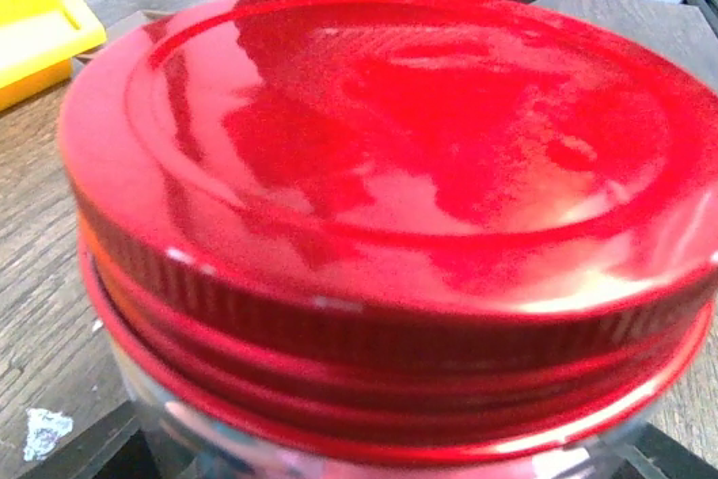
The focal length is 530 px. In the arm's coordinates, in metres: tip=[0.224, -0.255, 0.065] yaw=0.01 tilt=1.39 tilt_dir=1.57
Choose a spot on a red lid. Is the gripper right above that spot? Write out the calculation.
Red lid: at (390, 217)
Going straight down, the gripper lands at: (367, 410)
Error right in the image ~ -0.001 m
Error up in the image ~ -0.022 m (measured in the arm's xy plane; from this camera angle, the point appears above the landing spot)
Image right, in the arm's axes = (cos(yaw), sin(yaw)) = (cos(0.01), sin(0.01)) = (1.000, 0.010)
Image up, in the arm's axes = (-sin(yaw), cos(yaw)) = (-0.010, 1.000)
Move = error right * image right + error up * image up = -0.001 * (1.000, 0.010) + (-0.022) * (-0.010, 1.000) = (-0.001, -0.022) m
Goal = tip + move = (0.224, -0.255) + (-0.001, -0.022) = (0.223, -0.277) m
Length of the move = sqrt((-0.001)**2 + (-0.022)**2) = 0.022 m
Lined up (within 0.02 m)? 0.022 >= 0.02, so no
